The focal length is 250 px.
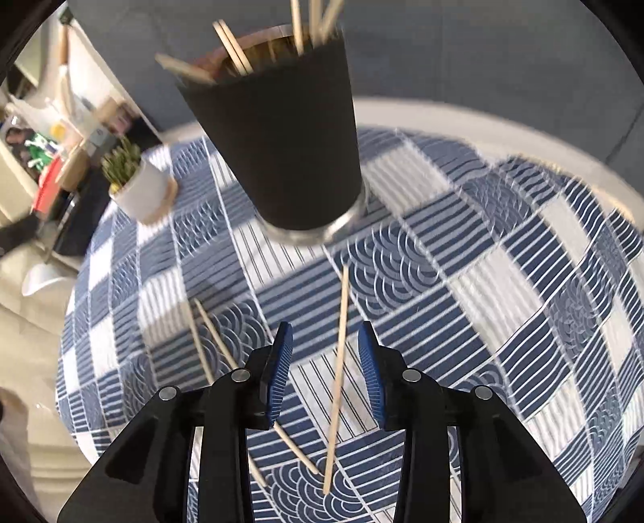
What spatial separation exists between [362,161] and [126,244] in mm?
350

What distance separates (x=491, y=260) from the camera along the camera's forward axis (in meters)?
0.18

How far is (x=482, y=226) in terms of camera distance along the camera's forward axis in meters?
0.20

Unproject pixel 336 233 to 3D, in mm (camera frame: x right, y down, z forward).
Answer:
(14, -30, 219)

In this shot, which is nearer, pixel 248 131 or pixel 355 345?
pixel 248 131

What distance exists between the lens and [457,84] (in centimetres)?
21.9

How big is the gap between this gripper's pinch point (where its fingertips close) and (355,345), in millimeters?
63

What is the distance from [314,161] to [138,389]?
291 millimetres

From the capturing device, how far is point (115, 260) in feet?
0.93

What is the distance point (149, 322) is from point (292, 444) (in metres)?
0.20

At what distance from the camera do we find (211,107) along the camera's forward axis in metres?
0.10

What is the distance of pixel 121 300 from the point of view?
24.9 centimetres

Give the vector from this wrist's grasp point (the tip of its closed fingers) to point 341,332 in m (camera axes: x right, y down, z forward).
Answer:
(0.015, 0.013, 0.059)

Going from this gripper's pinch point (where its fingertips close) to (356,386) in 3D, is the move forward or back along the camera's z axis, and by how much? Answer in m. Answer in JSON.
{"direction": "forward", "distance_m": 0.040}

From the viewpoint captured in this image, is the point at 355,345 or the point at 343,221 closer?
the point at 355,345

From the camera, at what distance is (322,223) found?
208 millimetres

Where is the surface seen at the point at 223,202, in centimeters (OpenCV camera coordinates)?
(-11.3, -7.6, 26.8)

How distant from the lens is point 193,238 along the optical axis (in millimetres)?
258

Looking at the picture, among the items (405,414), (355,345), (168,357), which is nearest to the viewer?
(405,414)

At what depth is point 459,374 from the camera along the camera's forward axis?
0.16 m

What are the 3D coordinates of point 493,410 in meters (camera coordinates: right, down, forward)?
(0.054, 0.045, 0.054)

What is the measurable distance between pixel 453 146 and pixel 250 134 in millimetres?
241

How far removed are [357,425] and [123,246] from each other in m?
0.39

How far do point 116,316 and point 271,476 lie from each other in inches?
10.73

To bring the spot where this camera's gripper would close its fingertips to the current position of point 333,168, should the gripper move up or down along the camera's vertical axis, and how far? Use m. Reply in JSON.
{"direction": "up", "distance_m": 0.105}

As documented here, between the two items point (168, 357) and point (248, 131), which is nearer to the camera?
point (248, 131)

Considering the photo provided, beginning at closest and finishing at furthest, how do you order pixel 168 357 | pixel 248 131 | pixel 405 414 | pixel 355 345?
pixel 405 414 → pixel 248 131 → pixel 355 345 → pixel 168 357
